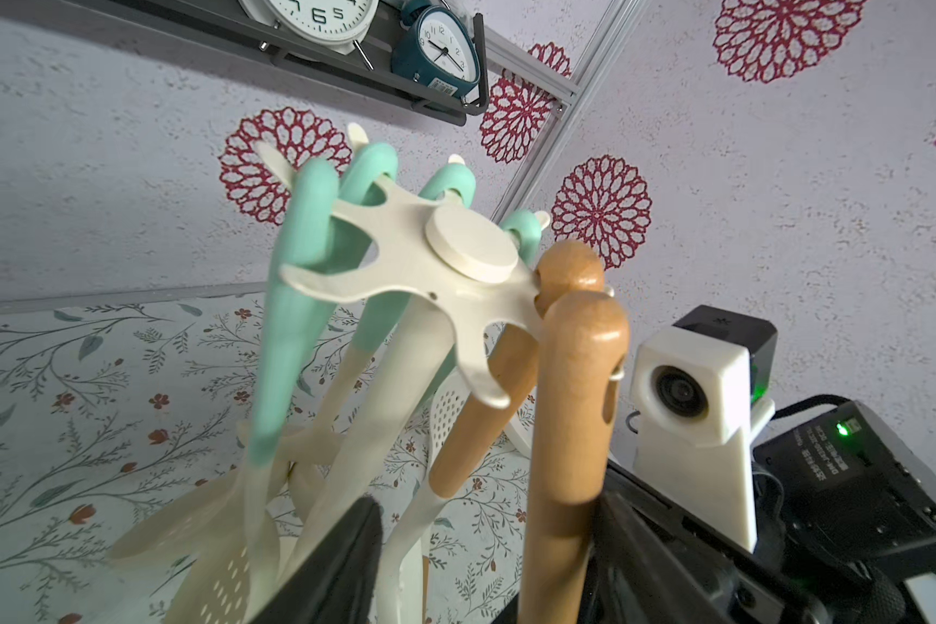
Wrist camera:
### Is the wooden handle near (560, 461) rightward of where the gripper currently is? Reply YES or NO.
YES

